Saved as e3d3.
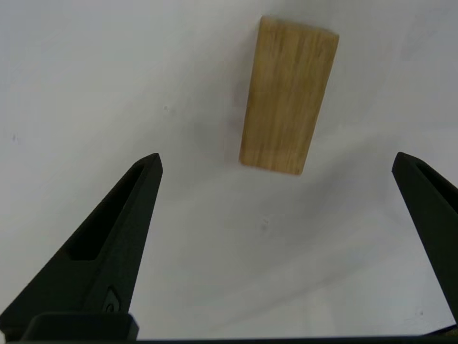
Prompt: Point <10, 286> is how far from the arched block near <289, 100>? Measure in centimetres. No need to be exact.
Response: Approx. 26 centimetres

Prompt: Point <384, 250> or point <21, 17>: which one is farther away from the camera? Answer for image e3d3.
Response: Point <384, 250>

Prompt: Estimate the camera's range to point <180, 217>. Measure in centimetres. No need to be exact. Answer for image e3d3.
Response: Approx. 20 centimetres

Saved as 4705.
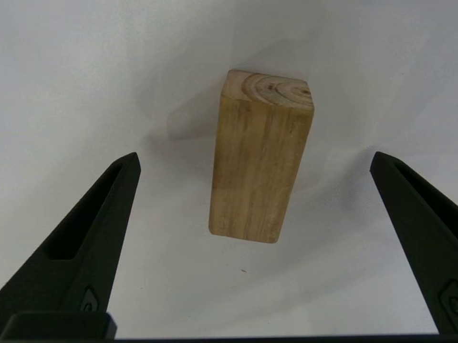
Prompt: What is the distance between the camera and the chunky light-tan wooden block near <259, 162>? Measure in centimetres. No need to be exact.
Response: Approx. 10 centimetres

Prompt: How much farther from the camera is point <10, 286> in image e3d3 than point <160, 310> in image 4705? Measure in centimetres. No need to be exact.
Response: 4 centimetres

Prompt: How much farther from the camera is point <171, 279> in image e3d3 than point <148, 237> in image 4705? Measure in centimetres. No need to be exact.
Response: 5 centimetres

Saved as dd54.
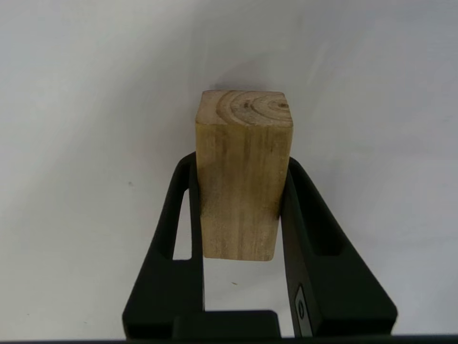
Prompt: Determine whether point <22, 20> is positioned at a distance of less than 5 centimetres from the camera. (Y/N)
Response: N

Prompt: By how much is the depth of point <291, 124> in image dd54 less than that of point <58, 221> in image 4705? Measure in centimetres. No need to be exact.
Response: 8 centimetres

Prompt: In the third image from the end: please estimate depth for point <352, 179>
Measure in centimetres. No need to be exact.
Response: Approx. 17 centimetres

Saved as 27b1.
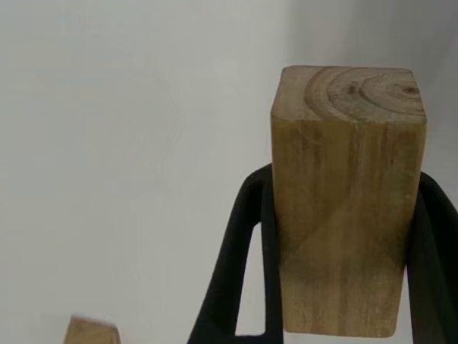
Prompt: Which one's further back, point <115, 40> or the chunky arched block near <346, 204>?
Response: Point <115, 40>

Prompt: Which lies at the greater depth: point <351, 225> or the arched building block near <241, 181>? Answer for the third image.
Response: Point <351, 225>

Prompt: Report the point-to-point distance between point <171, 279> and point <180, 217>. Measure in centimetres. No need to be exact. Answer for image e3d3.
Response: Approx. 6 centimetres

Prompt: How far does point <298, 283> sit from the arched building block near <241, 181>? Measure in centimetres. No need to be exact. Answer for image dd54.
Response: Approx. 4 centimetres

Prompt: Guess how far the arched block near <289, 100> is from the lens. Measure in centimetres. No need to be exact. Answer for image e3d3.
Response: Approx. 12 centimetres

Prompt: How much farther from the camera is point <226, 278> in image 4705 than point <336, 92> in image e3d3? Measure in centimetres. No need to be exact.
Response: 4 centimetres

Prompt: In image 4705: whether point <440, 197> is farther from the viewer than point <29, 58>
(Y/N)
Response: N

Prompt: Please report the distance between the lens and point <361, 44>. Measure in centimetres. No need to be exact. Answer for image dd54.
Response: Approx. 11 centimetres

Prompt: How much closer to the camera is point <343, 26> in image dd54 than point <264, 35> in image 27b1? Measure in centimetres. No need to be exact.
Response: 5 centimetres

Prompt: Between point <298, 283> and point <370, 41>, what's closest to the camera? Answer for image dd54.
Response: Point <298, 283>

